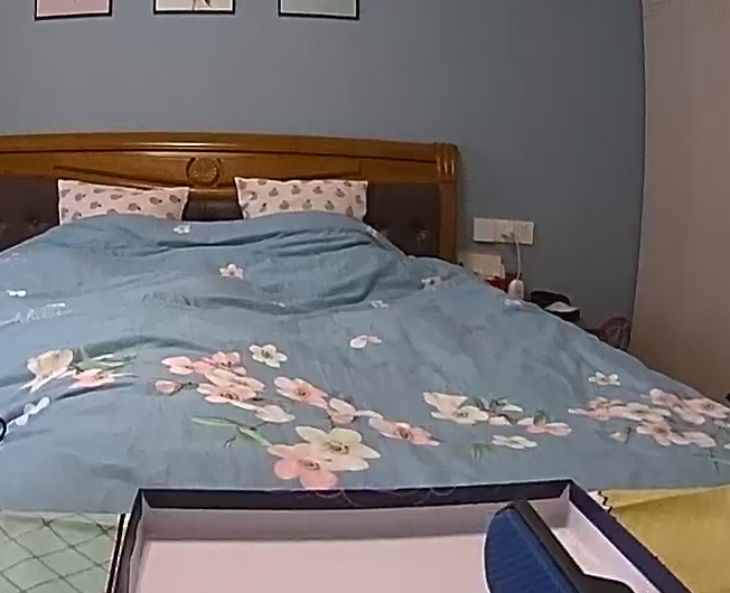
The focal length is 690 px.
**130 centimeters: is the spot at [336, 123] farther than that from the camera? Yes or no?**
yes

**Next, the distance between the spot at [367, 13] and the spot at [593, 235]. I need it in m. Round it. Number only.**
1.25

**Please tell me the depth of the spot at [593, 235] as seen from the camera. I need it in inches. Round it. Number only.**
108

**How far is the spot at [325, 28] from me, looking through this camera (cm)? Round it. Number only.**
240

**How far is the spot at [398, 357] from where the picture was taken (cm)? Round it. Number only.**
126

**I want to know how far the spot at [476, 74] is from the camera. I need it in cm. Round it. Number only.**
254

